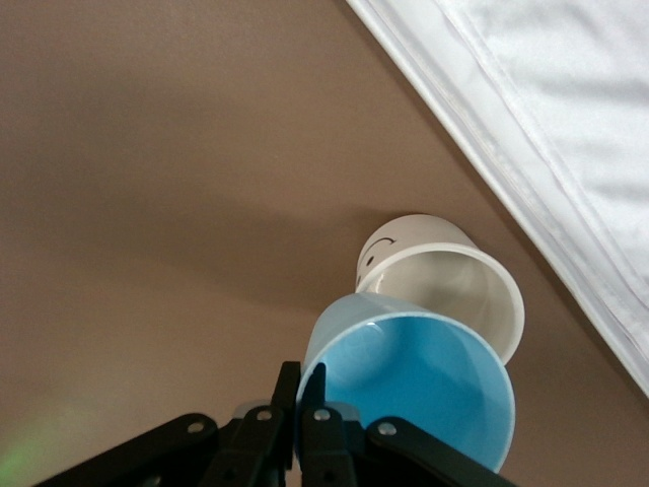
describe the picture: A black gripper holds the edge of a blue cup next to a white cup with a drawn face, on a brown surface with white fabric in the upper right corner.
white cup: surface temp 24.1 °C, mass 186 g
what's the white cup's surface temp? 24.1 °C
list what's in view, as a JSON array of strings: ["blue cup", "white cup with a face drawn on it", "black gripper", "brown surface", "white fabric"]
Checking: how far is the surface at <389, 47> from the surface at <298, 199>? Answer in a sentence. The surface at <298, 199> lies at a distance from the surface at <389, 47> of about 116 millimeters.
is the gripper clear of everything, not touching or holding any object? No, it's gripping something
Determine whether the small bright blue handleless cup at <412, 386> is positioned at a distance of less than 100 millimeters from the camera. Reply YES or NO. NO
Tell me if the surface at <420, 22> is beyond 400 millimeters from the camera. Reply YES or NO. NO
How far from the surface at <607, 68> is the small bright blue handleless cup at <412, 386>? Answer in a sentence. The distance separating the small bright blue handleless cup at <412, 386> and the surface at <607, 68> is roughly 227 millimeters.
